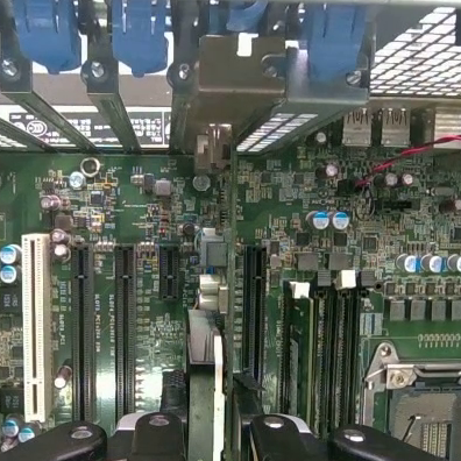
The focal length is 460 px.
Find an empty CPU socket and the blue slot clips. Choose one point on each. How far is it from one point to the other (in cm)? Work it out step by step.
Empty CPU socket: pixel (439, 396), depth ≈ 22.9 cm
Blue slot clips: pixel (128, 28), depth ≈ 9.3 cm
Offset in the image plane ≈ 18.5 cm
Depth offset = 22.9 - 9.3 = 13.6 cm
Straight-line distance = sqrt(offset in the image plane^2 + depth offset^2) = sqrt(18.5^2 + 13.6^2) = 23.0 cm
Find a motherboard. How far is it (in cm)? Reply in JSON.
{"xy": [339, 226], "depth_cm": 22.1}
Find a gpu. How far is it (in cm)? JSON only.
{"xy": [210, 425], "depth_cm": 13.9}
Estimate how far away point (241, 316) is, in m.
0.221
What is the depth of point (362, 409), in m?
0.228
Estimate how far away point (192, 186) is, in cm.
21.9
